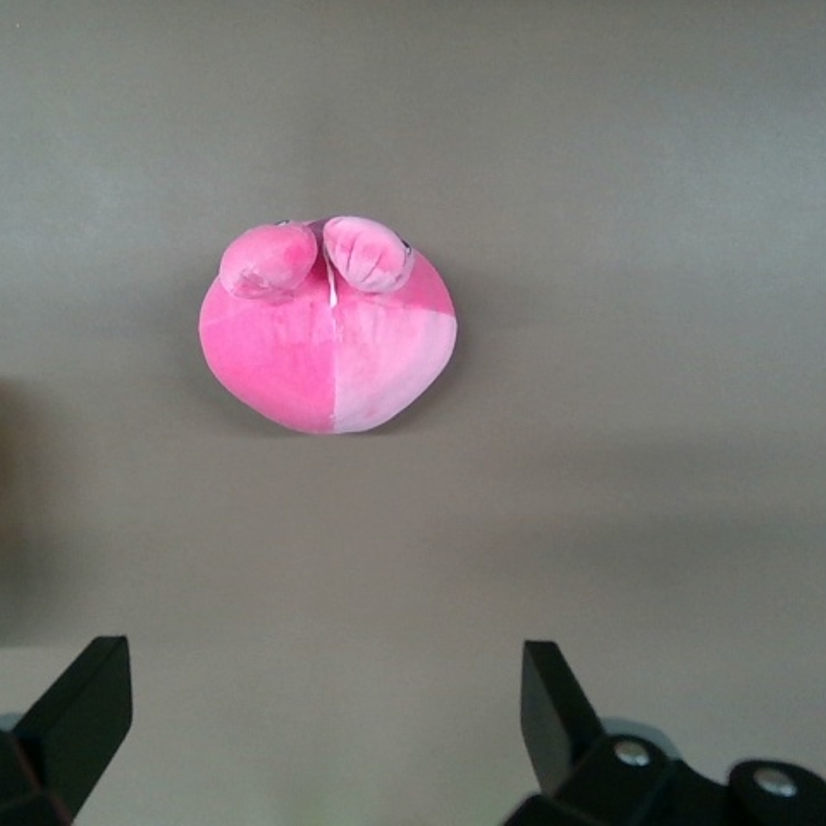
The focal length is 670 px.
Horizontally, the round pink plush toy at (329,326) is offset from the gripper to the left.
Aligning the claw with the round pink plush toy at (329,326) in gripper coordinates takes 1.7 centimeters left and 8.6 centimeters up.
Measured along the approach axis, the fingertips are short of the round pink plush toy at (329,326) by 26.4 centimeters.
